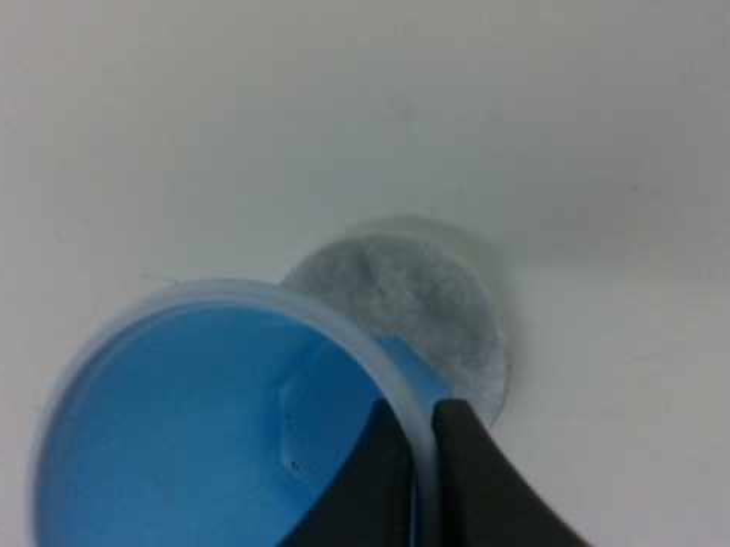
How far from the camera would you say point <668, 412> is? 22.7 cm.
Measure the straight-line distance from point <376, 523> to point <698, 70>. 20.9 cm.
Need the closer of point <376, 523> and point <409, 316> to the camera. Point <376, 523>.
Point <504, 47> is how far from the camera? 23.8 cm.
Distance between point <409, 316> and point <668, 412> please 9.1 cm.
So how far is point <504, 47> from point <621, 383>? 12.1 cm.
If I'm looking through this camera, how far away is point <698, 70>? 22.8 cm.
